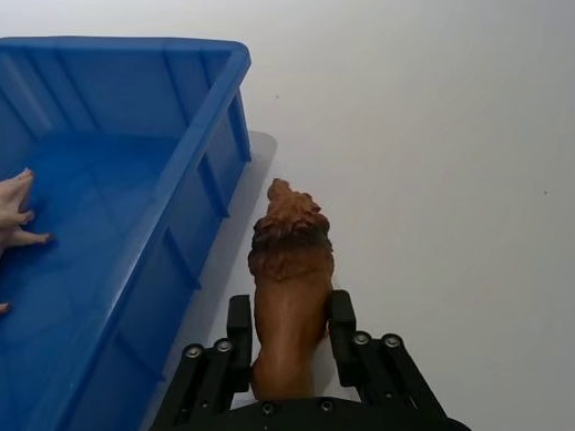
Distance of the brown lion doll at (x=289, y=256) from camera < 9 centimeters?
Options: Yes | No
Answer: No
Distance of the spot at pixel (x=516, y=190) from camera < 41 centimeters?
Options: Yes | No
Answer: Yes
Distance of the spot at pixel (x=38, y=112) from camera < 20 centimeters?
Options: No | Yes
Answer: No
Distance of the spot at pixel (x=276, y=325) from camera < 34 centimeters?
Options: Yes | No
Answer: Yes
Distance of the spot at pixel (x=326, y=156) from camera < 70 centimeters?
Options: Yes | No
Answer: Yes
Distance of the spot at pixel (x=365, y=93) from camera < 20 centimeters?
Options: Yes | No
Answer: No
